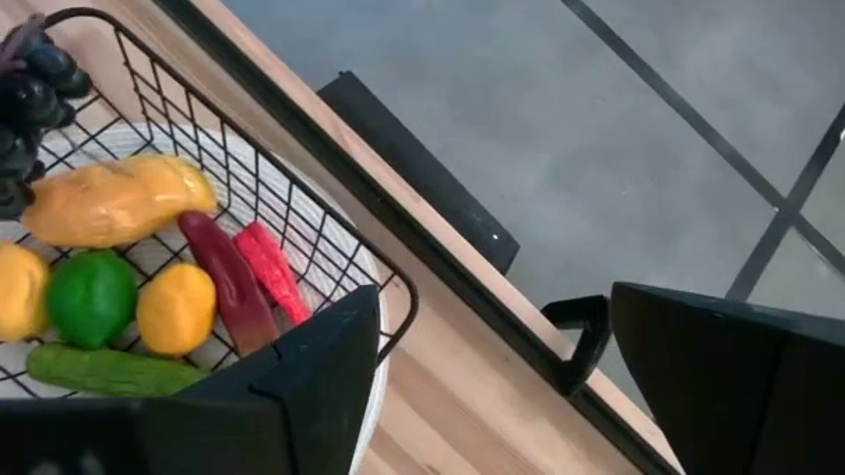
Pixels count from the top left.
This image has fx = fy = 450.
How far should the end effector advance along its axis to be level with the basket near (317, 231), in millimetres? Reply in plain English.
Projected onto the approach axis, the distance from the fingertips to the basket near (317, 231) comes to 241 mm.
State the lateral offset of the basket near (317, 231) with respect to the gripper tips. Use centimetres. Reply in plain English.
The side offset from the fingertips to the basket near (317, 231) works out to 12.2 cm to the left.
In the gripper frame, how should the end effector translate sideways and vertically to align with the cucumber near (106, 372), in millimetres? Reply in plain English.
To line the gripper up with the cucumber near (106, 372) in its own frame, it should move 245 mm to the left and 141 mm down.
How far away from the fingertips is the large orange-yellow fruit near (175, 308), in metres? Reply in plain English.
The large orange-yellow fruit near (175, 308) is located 0.292 m from the end effector's fingertips.
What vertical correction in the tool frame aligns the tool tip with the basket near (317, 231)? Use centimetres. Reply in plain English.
The up/down move of the end effector in its own frame that lines it up with the basket near (317, 231) is 7.5 cm down.
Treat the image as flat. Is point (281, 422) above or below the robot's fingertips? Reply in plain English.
Point (281, 422) appears below the robot's fingertips in the image.
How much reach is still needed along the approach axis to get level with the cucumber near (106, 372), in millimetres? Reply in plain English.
The forward offset of the cucumber near (106, 372) from the gripper's fingertips along the approach axis is 150 mm.
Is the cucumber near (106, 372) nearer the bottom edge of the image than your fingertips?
Yes.
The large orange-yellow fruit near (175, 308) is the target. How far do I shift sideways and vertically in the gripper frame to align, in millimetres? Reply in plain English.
The alignment correction needed for the large orange-yellow fruit near (175, 308) in the end effector's frame is 207 mm to the left and 108 mm down.
